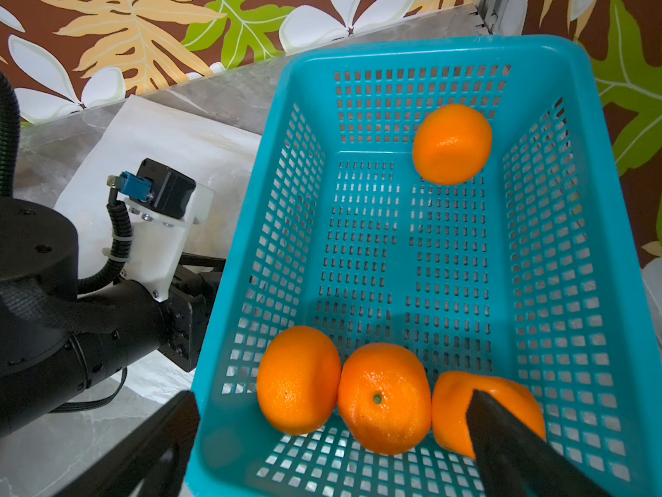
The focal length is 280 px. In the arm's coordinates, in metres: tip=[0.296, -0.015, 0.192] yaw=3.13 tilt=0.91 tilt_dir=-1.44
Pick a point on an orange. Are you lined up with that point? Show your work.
Orange: pixel (451, 409)
Going straight down, the gripper lands at: (362, 395)
Error right in the picture ≈ 0.060 m
Error up in the picture ≈ -0.006 m
Picture right, in the arm's axes = (cos(yaw), sin(yaw)) = (cos(3.13), sin(3.13)) = (-1.000, 0.012)
Picture up, in the arm's axes = (-sin(yaw), cos(yaw)) = (-0.012, -1.000)
Move = error right × picture right + error up × picture up = 0.060 × (-1.000, 0.012) + (-0.006) × (-0.012, -1.000) = (-0.060, 0.007) m
Target = tip + move = (0.296, -0.015) + (-0.060, 0.007) = (0.236, -0.008) m
Distance to move = √((-0.060)² + 0.007²) = 0.060 m
Lined up (within 0.02 m)? 0.060 ≥ 0.02, so no
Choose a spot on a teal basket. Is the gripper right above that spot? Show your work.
Teal basket: pixel (632, 301)
Going straight down, the gripper lands at: (362, 395)
Error right in the picture ≈ 0.157 m
Error up in the picture ≈ 0.048 m
Picture right, in the arm's axes = (cos(yaw), sin(yaw)) = (cos(3.13), sin(3.13)) = (-1.000, 0.012)
Picture up, in the arm's axes = (-sin(yaw), cos(yaw)) = (-0.012, -1.000)
Move = error right × picture right + error up × picture up = 0.157 × (-1.000, 0.012) + 0.048 × (-0.012, -1.000) = (-0.158, -0.046) m
Target = tip + move = (0.296, -0.015) + (-0.158, -0.046) = (0.138, -0.061) m
Distance to move = √((-0.158)² + (-0.046)²) = 0.165 m
Lined up (within 0.02 m)? 0.165 ≥ 0.02, so no
